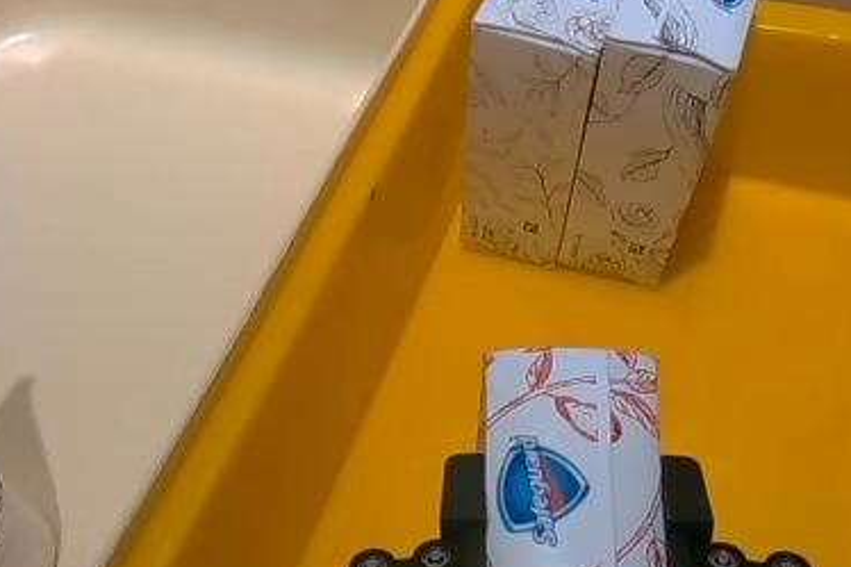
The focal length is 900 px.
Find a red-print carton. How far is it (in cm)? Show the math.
Position in the image: (572, 413)
Opposite edges: (488, 513), (661, 509)
Apparent size = √((661 - 488)² + (513 - 509)²) = 173 px
Physical size ≈ 3.0 cm
Depth = focal length × physical size / apparent size = 900 × 3.0 / 173 = 15.6 cm
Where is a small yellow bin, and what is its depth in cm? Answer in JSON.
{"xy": [824, 322], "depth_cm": 29.9}
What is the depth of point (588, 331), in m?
0.299
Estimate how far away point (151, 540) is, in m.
0.188
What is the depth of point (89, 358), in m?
0.305
